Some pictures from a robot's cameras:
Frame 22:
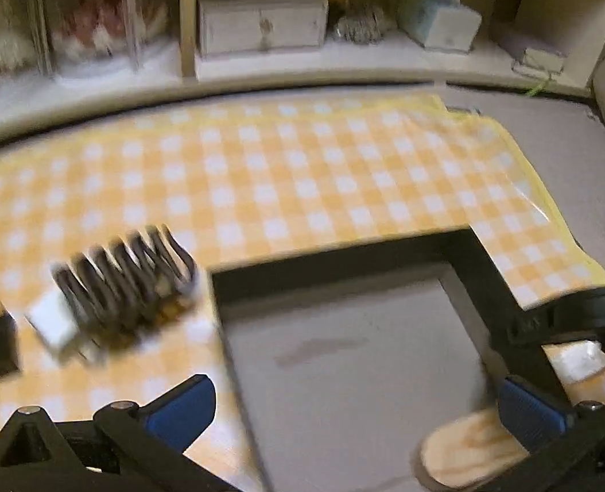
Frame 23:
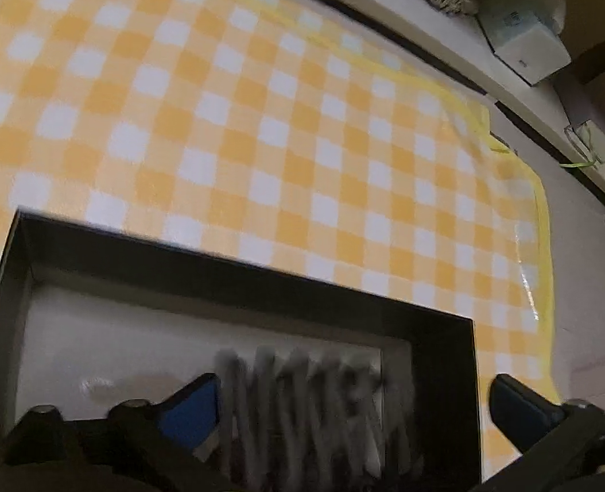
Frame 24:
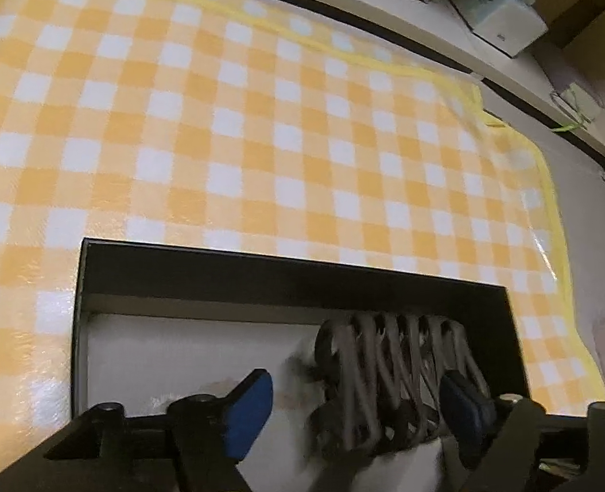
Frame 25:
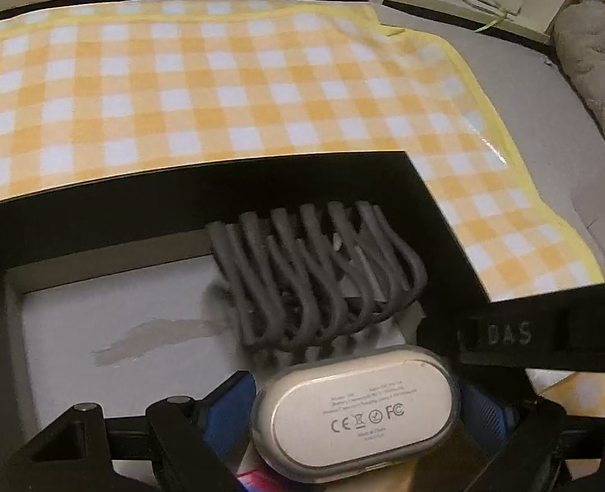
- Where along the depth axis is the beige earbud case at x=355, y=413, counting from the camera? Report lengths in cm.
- 12 cm.
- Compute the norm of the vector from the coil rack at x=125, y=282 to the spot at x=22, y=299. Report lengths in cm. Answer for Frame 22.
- 11 cm.
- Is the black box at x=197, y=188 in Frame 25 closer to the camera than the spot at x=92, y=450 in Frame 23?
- No.
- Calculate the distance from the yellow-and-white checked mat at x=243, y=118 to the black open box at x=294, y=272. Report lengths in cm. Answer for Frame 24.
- 13 cm.
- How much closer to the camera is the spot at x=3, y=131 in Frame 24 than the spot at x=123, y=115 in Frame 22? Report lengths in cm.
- 30 cm.
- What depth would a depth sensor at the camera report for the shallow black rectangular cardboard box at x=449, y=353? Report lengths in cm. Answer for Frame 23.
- 19 cm.
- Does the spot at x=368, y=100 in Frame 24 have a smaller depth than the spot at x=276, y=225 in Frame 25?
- No.
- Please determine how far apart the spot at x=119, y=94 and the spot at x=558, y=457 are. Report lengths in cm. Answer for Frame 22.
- 53 cm.
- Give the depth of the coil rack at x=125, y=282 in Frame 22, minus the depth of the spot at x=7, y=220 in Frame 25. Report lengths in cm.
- 13 cm.
